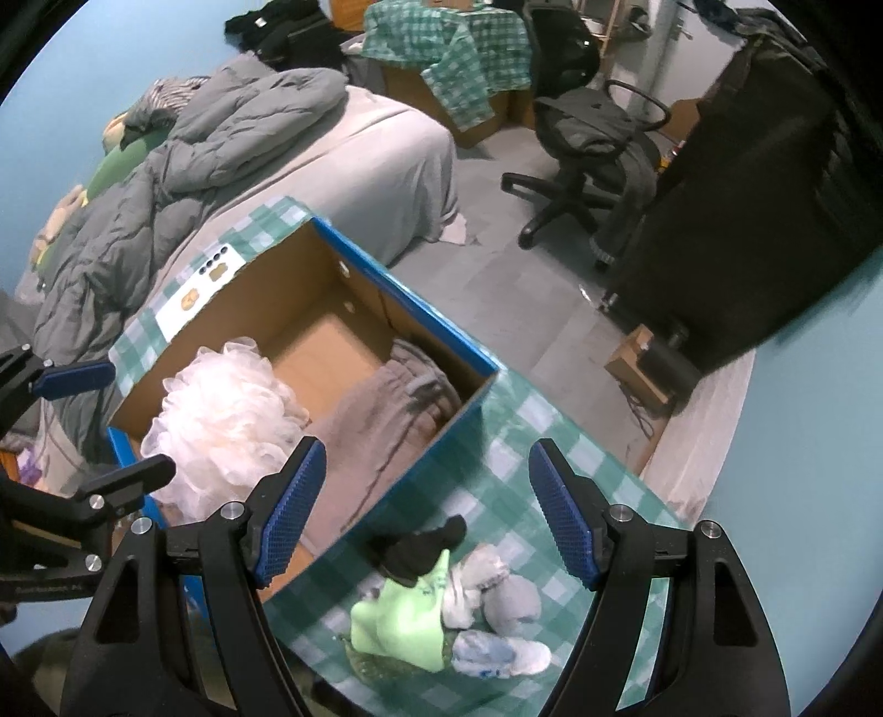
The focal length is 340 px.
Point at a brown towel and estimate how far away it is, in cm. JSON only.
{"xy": [378, 429], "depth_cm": 27.7}
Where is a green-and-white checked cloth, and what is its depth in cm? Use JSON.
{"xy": [473, 474], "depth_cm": 30.2}
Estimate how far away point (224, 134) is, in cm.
67.9
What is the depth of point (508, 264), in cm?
118.1
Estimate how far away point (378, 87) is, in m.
1.357
